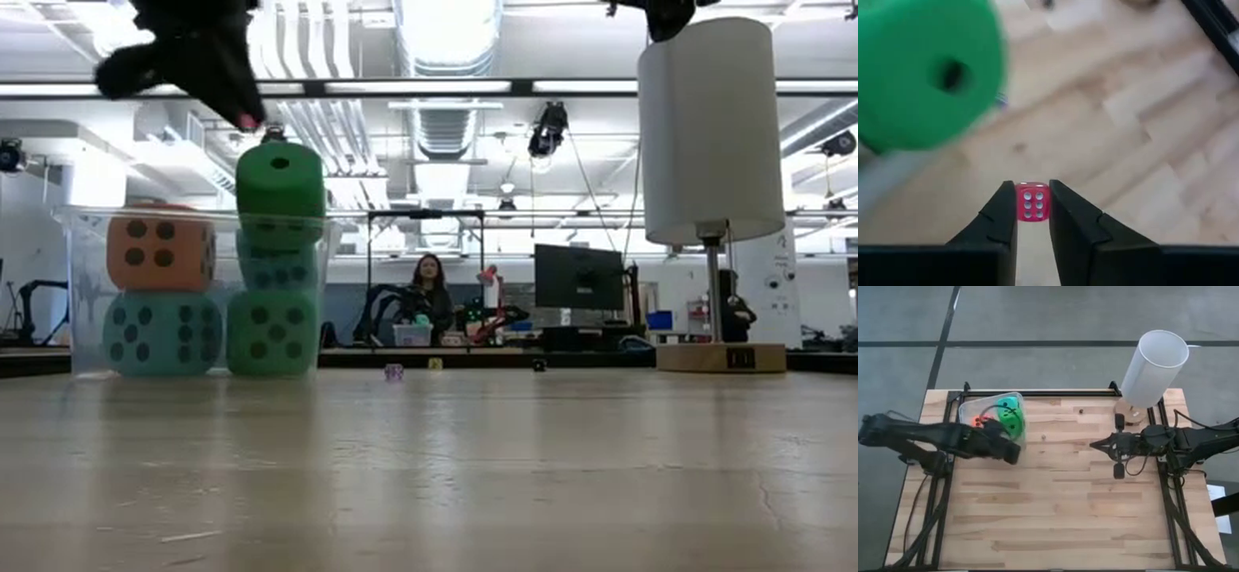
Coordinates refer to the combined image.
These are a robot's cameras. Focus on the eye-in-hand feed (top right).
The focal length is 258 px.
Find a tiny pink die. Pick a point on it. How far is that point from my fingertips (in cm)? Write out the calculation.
Where the fingertips would meet: at (1034, 190), depth ≈ 11.0 cm
Tiny pink die: at (1031, 202), depth ≈ 10.6 cm
Ahead = object depth − fingertip depth = 10.6 − 11.0 = -0.4 cm
Right of the fingertips ≈ -0.1 cm
Down from the fingertips ≈ 0.4 cm
Total distance = √(ahead² + right² + down²) = √((-0.4)² + (-0.1)² + 0.4²) = 0.6 cm
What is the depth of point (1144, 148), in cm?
39.2
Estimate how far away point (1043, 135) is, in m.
0.354
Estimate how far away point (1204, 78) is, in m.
0.477
